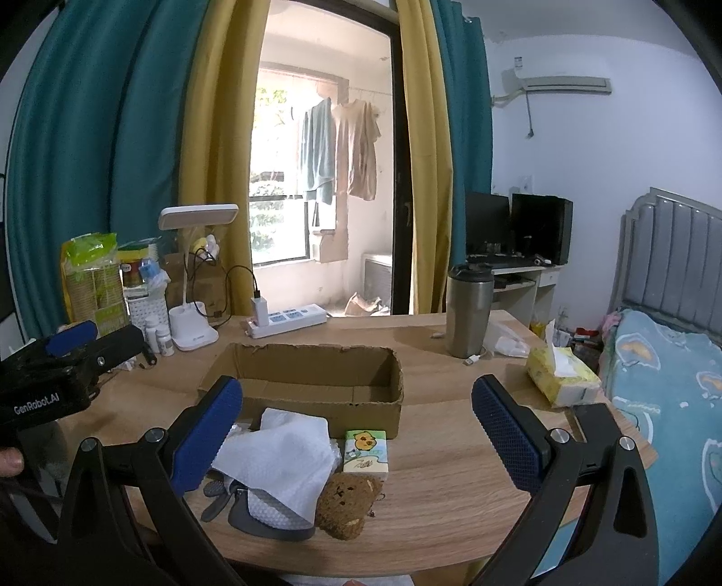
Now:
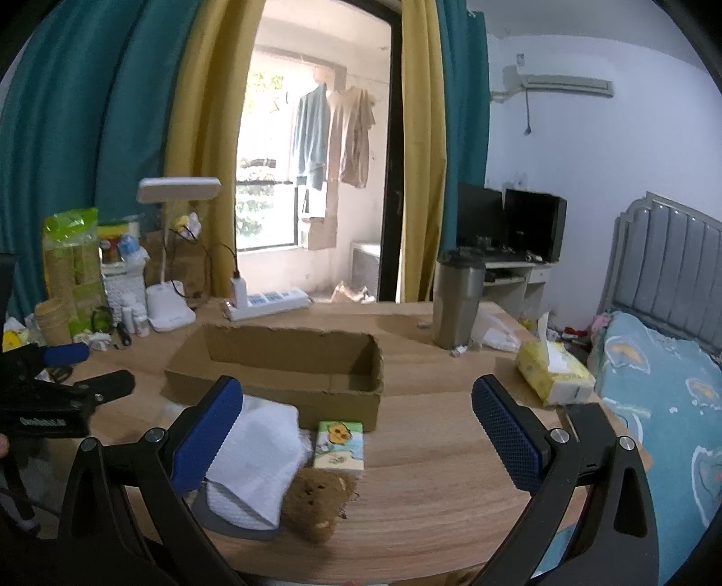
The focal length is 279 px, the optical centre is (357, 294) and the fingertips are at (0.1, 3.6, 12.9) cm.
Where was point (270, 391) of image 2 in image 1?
[300, 405]
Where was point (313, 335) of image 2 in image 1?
[335, 351]
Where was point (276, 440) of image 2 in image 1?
[309, 448]
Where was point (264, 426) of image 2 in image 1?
[298, 436]
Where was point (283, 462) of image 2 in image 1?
[316, 468]
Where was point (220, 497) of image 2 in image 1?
[260, 503]
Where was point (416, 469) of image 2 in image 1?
[435, 471]
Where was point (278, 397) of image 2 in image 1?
[308, 410]
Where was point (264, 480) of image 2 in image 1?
[301, 485]
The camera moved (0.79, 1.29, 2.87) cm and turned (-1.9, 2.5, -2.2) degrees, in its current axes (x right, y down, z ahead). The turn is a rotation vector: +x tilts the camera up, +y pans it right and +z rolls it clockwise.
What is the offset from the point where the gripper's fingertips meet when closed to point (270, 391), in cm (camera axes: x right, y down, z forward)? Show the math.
Match in image 1: (300, 405)
Lens distortion: too large to triangulate
Estimated depth ≈ 26.3 cm
Right of the camera ≈ -8.9 cm
Down from the camera ≈ 9.9 cm
From the fingertips = (right, down, depth) - fingertips = (-8.9, 9.9, 26.3) - (0.1, 3.6, 12.9) = (-9.0, 6.3, 13.4) cm
Between the fingers? no
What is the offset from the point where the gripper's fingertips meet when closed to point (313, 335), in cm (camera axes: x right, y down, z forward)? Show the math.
Match in image 1: (335, 351)
Lens distortion: small
Without the rotation = (335, 351) rotated by (1.9, -2.5, 2.2) degrees = (321, 341)
Shift in x = 321 - 313 = 8 px, too small to triangulate
Estimated depth ≈ 38.1 cm
Right of the camera = (x - centre x) * depth / focal length = (313 - 357) * 38.1 / 279 = -6.0 cm
Down from the camera = (y - centre y) * depth / focal length = (335 - 294) * 38.1 / 279 = 5.6 cm
From the fingertips = (right, down, depth) - fingertips = (-6.0, 5.6, 38.1) - (0.1, 3.6, 12.9) = (-6.1, 2.0, 25.2) cm
Between the fingers? no
